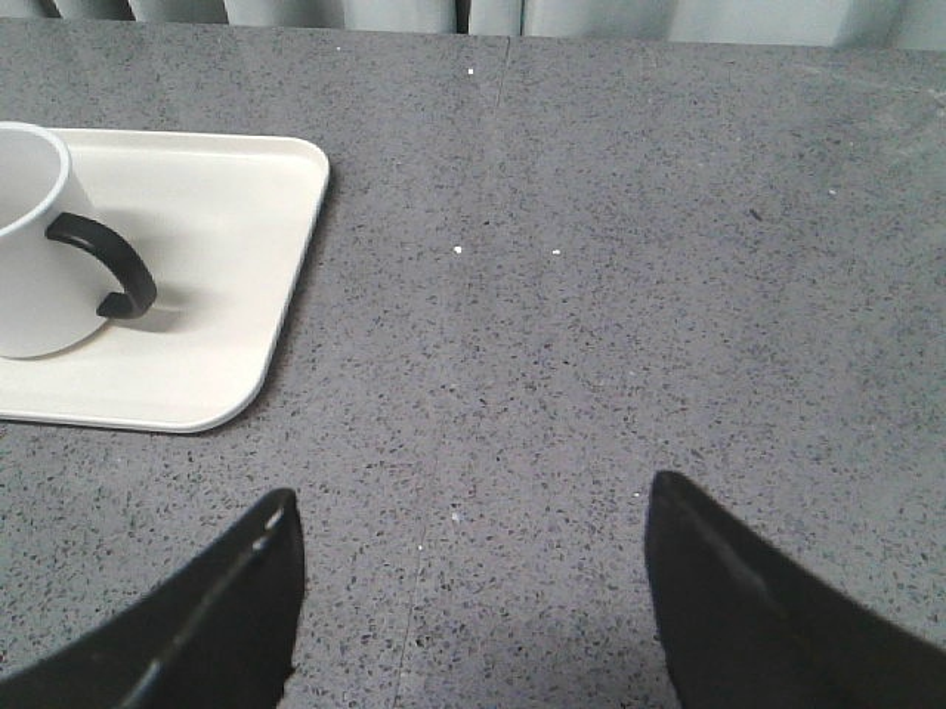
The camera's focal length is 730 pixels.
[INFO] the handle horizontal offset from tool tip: 18.8cm left.
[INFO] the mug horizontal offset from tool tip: 20.1cm left.
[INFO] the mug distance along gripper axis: 25.1cm.
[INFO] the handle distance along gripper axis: 23.7cm.
